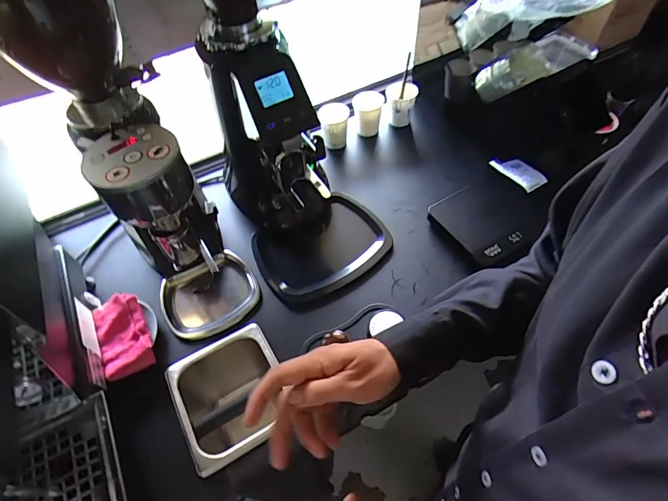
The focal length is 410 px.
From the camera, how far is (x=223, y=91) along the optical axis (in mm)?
608

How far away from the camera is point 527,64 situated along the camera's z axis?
74.5 cm

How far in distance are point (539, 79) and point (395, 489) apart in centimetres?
127.1

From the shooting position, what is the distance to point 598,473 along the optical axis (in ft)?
0.72

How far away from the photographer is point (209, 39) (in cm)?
56.7

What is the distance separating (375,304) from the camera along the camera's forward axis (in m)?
0.69

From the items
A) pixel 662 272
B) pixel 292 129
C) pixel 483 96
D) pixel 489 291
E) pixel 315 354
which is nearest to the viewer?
pixel 662 272

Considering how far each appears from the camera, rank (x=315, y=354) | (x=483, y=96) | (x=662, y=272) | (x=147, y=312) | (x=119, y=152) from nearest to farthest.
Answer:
1. (x=662, y=272)
2. (x=315, y=354)
3. (x=119, y=152)
4. (x=147, y=312)
5. (x=483, y=96)

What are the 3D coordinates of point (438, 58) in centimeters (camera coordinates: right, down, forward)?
(28.2, -51.7, 109.3)

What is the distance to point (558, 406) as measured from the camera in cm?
25.7

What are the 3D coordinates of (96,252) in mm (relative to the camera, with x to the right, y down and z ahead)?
(-461, 4, 790)

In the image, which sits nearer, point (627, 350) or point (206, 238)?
point (627, 350)

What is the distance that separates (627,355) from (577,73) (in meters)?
0.70

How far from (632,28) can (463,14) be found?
1.852 ft

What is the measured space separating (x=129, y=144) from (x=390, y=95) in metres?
0.62

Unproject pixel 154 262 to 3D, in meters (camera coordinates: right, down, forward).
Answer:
(-0.312, 0.022, 0.708)

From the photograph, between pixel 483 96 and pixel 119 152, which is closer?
pixel 119 152

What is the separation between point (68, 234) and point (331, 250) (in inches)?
20.62

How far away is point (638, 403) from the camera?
19.8cm

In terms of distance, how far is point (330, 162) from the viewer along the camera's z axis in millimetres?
859

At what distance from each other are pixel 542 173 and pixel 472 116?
186 millimetres

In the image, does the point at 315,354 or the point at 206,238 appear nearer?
the point at 315,354

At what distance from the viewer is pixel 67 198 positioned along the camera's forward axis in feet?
2.56
